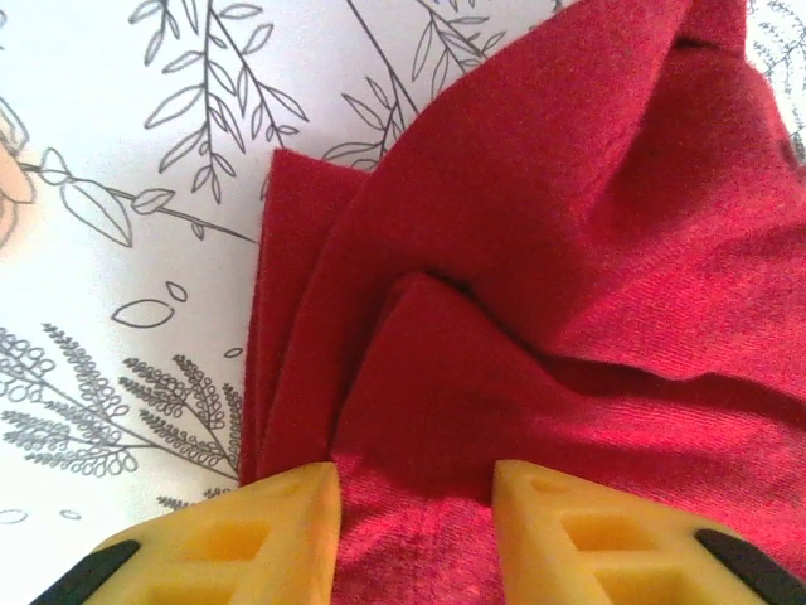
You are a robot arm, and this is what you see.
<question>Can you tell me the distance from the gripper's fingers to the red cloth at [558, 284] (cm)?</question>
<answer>approximately 4.6 centimetres</answer>
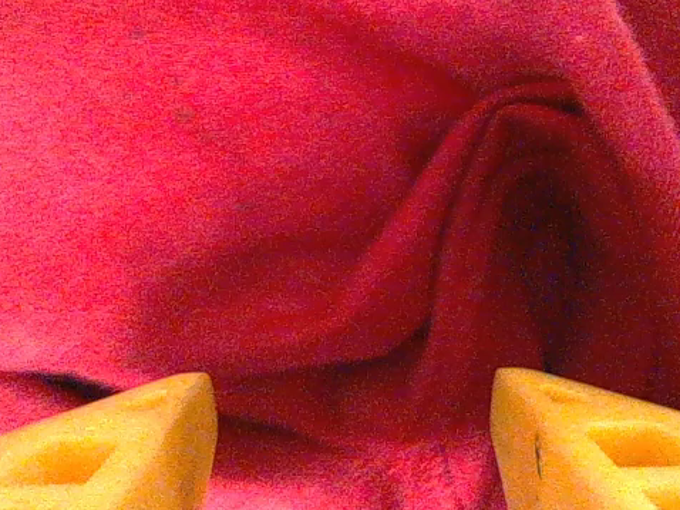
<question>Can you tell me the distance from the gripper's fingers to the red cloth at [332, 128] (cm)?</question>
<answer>approximately 4.9 centimetres</answer>
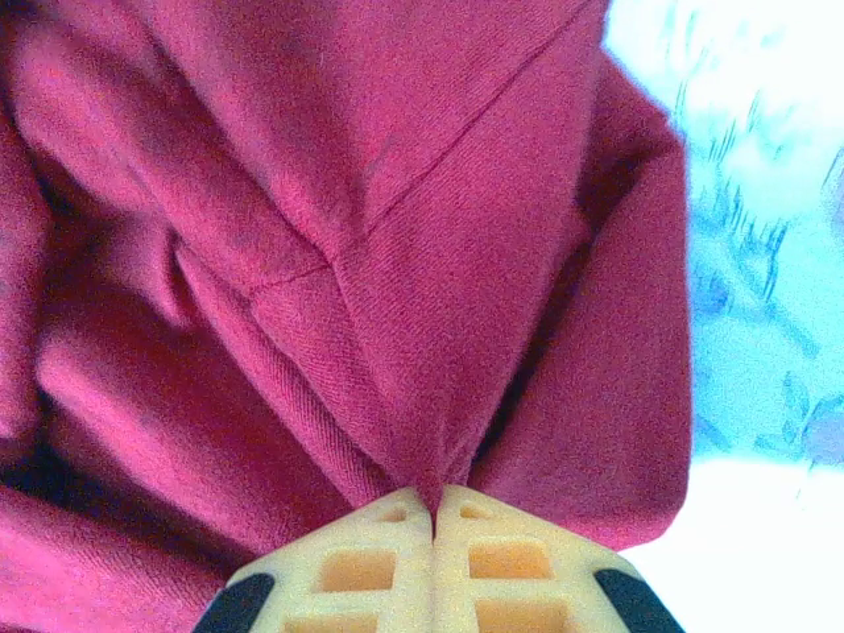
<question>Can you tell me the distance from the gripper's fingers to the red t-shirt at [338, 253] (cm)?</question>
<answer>approximately 5.8 centimetres</answer>
